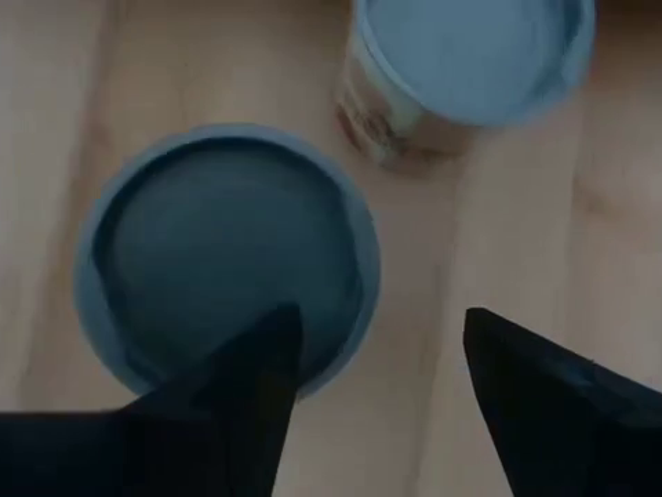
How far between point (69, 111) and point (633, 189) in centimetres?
21.4

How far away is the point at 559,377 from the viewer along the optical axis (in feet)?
0.223

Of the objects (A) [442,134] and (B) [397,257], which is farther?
(B) [397,257]

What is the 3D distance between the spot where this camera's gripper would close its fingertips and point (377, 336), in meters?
0.050

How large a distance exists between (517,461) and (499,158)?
0.119 m

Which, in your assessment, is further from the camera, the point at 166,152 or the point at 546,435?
the point at 166,152

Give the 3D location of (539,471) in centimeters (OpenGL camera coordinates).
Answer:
(3.5, -3.7, -7.3)

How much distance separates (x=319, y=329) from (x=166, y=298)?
0.115 ft

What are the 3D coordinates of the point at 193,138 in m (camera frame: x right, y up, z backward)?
(-0.031, 0.024, -0.101)

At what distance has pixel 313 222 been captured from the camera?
0.345 ft

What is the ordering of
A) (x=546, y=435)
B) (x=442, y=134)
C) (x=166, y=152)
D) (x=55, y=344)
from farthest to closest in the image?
(x=55, y=344) → (x=442, y=134) → (x=166, y=152) → (x=546, y=435)

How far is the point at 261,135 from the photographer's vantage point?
102 mm

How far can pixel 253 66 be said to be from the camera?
0.166 m

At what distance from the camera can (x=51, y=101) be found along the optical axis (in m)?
0.158

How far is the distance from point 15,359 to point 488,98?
0.542 feet

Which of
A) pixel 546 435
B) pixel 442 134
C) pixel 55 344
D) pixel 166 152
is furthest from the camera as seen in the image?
pixel 55 344

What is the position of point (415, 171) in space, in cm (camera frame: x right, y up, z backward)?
(3.2, 2.8, -16.5)

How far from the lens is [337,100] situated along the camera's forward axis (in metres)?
0.165

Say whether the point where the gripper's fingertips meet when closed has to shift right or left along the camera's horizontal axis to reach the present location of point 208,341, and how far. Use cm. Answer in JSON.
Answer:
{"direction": "left", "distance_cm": 4.1}

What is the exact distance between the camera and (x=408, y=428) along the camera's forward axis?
156mm

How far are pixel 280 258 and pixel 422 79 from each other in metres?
0.058

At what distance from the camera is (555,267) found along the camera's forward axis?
166 mm

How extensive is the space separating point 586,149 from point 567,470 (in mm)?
144

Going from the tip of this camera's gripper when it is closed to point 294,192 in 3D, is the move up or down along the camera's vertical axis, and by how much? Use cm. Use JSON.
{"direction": "up", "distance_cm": 3.3}

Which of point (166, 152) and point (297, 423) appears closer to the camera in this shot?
point (166, 152)

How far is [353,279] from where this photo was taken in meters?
0.106

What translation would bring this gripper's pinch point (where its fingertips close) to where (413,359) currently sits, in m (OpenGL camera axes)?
(0.015, -0.020, -0.049)
